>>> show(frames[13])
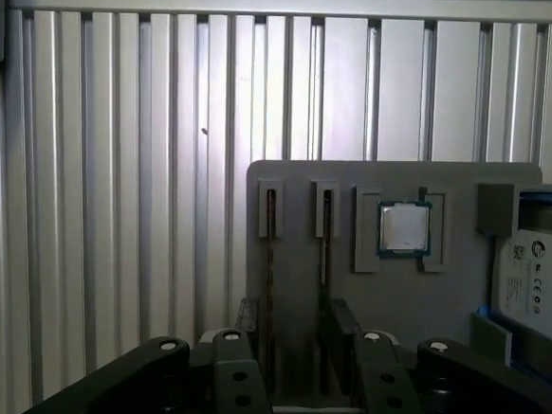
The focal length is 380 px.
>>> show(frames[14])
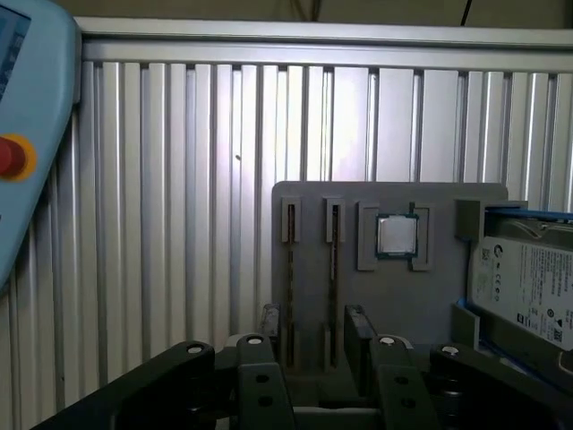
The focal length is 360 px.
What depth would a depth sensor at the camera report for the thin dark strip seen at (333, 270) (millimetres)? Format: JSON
{"answer_mm": 306}

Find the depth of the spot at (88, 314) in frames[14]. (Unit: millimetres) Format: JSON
{"answer_mm": 317}

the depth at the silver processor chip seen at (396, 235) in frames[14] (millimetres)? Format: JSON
{"answer_mm": 296}

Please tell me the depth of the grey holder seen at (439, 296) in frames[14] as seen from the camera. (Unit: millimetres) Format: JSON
{"answer_mm": 312}

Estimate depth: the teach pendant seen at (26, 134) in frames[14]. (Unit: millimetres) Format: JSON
{"answer_mm": 272}

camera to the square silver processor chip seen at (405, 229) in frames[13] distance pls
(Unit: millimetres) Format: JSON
{"answer_mm": 251}

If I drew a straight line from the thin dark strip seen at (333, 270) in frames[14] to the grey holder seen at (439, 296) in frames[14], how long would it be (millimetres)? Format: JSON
{"answer_mm": 98}

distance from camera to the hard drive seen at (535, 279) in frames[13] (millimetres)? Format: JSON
{"answer_mm": 223}

